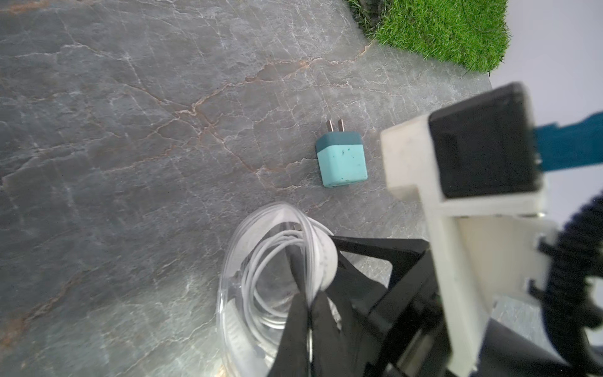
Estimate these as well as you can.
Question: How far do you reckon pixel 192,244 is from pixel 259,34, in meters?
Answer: About 0.190 metres

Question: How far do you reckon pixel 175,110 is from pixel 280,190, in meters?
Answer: About 0.100 metres

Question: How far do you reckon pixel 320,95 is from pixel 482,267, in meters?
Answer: About 0.199 metres

